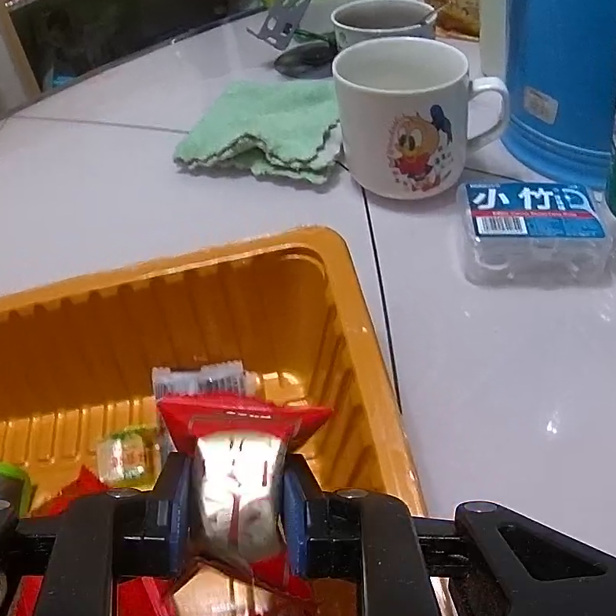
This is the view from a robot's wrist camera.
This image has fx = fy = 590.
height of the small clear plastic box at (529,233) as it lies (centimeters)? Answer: 3.3
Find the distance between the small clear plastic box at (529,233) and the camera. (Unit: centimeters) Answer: 28.0
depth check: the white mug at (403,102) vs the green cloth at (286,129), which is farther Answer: green cloth
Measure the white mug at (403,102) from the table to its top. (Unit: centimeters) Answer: 8.6
